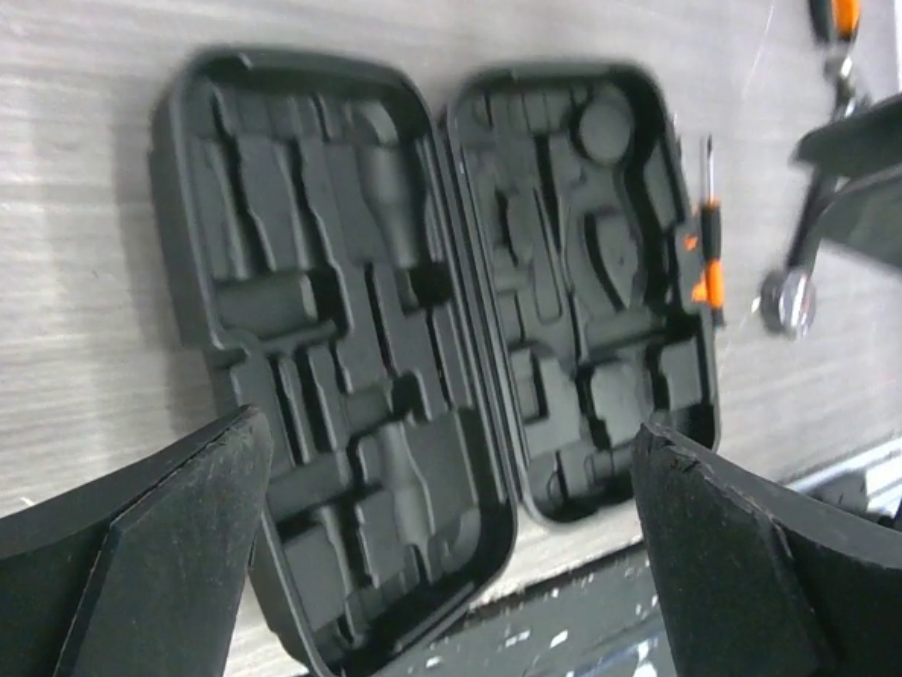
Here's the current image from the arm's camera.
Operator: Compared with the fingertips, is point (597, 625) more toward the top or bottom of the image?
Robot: bottom
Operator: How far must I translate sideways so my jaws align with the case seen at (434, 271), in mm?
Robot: left: 11 millimetres
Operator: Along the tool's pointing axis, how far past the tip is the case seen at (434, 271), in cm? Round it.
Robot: ~16 centimetres
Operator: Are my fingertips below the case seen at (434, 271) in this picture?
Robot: yes
